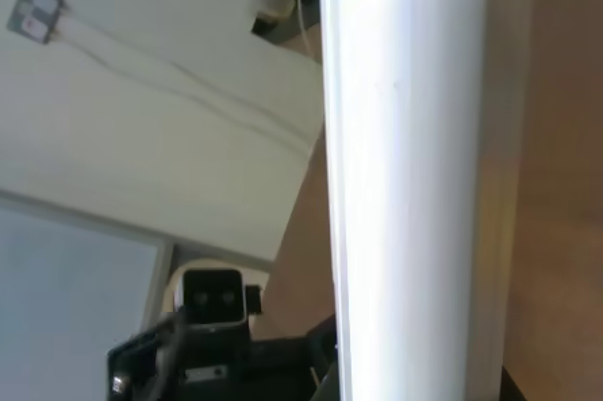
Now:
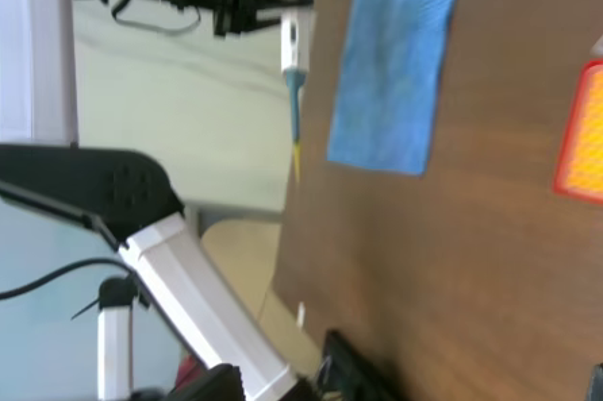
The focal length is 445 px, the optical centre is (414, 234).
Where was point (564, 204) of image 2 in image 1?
out of view
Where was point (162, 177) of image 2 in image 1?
moved
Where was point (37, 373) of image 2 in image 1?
out of view
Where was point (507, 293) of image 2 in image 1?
[550, 399]
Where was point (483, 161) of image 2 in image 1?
[529, 250]
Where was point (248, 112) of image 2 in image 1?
[251, 157]
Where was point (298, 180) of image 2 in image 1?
[302, 234]
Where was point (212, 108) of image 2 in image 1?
[216, 147]
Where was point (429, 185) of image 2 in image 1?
hidden
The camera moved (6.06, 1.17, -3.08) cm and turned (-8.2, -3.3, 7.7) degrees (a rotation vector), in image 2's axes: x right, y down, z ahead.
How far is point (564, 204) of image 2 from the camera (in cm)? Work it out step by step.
In image 1: out of view, so can't triangulate
Estimated depth ≈ 34.9 cm
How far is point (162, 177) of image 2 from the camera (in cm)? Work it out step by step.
In image 1: it moved, so can't triangulate
Estimated depth ≈ 38.9 cm
